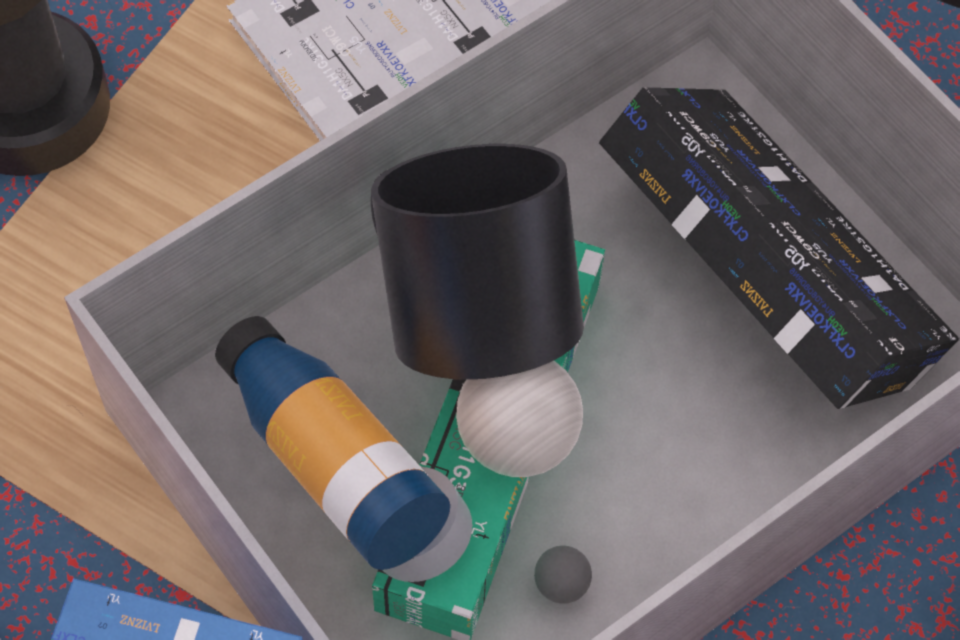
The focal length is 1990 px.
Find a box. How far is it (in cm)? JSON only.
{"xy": [778, 243], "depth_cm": 91.7}
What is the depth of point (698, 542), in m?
0.94
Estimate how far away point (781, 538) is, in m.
0.86
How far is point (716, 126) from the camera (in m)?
0.97
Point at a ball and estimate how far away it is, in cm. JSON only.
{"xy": [521, 420], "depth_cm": 86.4}
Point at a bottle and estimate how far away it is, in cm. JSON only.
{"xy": [333, 445], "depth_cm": 84.6}
